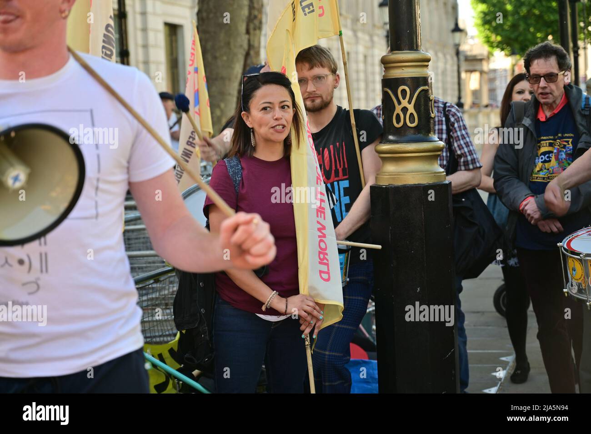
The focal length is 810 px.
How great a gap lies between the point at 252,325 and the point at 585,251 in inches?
59.4

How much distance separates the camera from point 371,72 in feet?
118

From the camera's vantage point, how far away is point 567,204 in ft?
14.5

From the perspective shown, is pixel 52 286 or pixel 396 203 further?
pixel 396 203

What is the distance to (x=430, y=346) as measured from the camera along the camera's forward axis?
3816 millimetres

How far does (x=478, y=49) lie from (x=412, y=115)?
6574 centimetres

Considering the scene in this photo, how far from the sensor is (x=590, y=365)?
3.68 meters

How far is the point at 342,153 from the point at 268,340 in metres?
1.11

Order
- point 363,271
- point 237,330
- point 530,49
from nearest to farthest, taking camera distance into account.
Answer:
point 237,330
point 363,271
point 530,49

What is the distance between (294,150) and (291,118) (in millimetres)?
147

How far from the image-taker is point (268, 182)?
11.9 ft

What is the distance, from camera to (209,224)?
11.6 ft

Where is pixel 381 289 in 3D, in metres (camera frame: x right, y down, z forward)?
(0.42, 0.35, 3.92)

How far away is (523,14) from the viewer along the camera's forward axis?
111 ft

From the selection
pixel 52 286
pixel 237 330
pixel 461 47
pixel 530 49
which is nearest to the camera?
pixel 52 286

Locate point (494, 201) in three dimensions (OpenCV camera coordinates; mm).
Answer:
(1563, -120, 6344)

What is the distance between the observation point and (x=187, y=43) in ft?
65.0

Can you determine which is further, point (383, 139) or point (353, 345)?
point (353, 345)

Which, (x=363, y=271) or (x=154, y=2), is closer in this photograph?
(x=363, y=271)

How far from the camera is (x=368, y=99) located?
3503 cm

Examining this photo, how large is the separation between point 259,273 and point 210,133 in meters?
2.90

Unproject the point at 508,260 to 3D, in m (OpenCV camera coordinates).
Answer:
(1.53, 0.31, 5.77)

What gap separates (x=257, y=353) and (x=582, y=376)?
1.51 m
